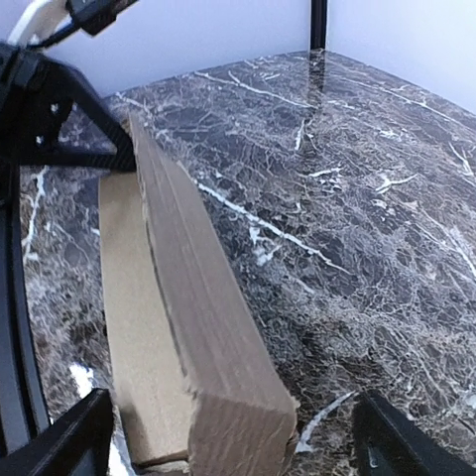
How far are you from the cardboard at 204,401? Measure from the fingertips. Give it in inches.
0.6 in
